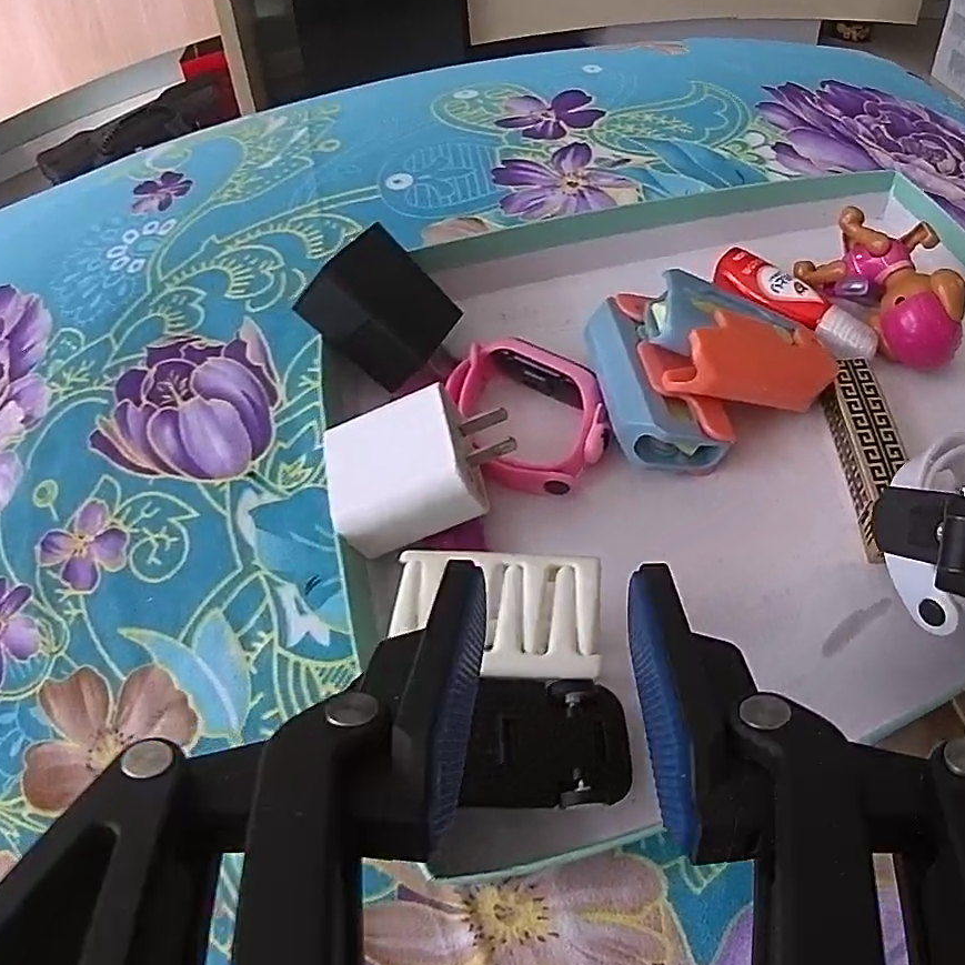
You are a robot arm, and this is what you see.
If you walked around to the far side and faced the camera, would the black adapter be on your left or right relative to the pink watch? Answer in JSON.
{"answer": "right"}

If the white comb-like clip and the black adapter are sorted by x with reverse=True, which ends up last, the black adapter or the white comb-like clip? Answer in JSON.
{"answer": "the black adapter"}

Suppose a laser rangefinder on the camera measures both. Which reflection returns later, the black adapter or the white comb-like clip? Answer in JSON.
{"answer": "the black adapter"}

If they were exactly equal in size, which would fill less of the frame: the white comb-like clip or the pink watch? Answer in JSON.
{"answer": "the pink watch"}

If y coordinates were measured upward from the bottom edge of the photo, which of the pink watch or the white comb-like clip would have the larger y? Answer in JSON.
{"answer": "the pink watch"}

